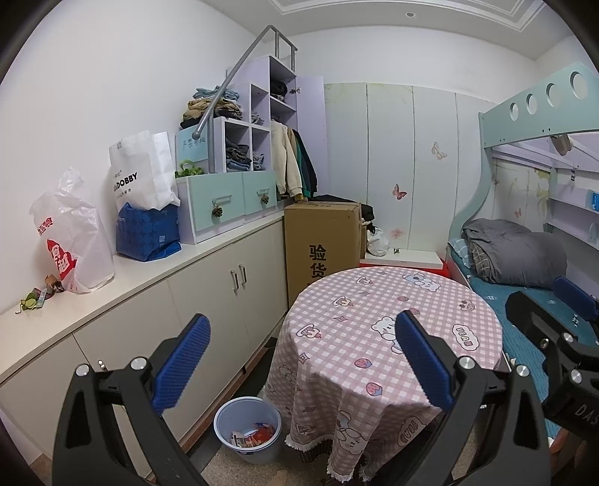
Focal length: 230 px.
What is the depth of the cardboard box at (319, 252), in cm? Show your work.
True size ≈ 47.1 cm
Endpoints: (286, 254), (360, 250)
Size in pixels = √((360 − 286)² + (254 − 250)²) = 74 px
Distance from the camera = focal length × true size ÷ size in pixels = 230 × 47.1 ÷ 74 = 146.4 cm
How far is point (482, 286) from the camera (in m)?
1.064
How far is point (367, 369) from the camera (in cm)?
36.5
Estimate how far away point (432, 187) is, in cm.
164.8
